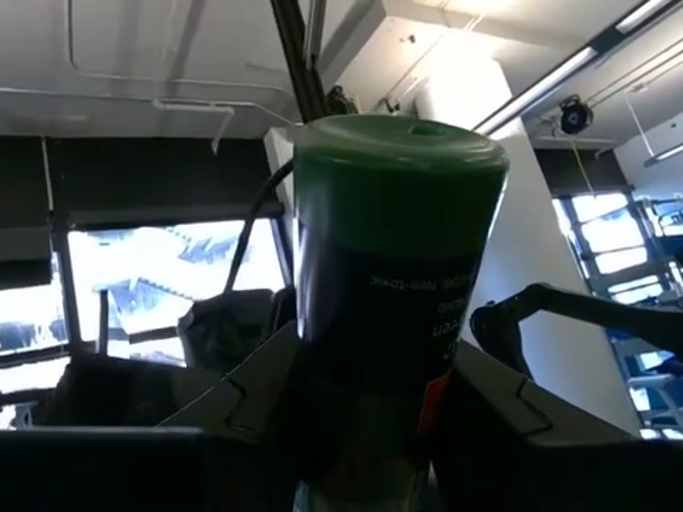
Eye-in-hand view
Relative to the camera, is the green bottle near (390, 270) farther off than pixel (16, 84)?
no
In the actual world, pixel (135, 437) is how far from pixel (16, 84)? Reply in plain English.
The estimated distance from pixel (16, 84) to pixel (135, 437) is 3.22 m.
Is pixel (474, 155) out past 0.04 m from the camera?
yes
closer one? pixel (485, 105) / pixel (283, 404)
Reply in plain English.
For pixel (485, 105) versus pixel (283, 404), closer to the camera is pixel (283, 404).
How far does pixel (205, 128) lie from the point of view of this shot? Reply in plain English.
The camera is separated from pixel (205, 128) by 3.33 m.
distance pixel (474, 155) and the green bottle near (390, 270)
Reply in plain English.
A string stretched from pixel (474, 155) to the green bottle near (390, 270) would measure 0.02 m.
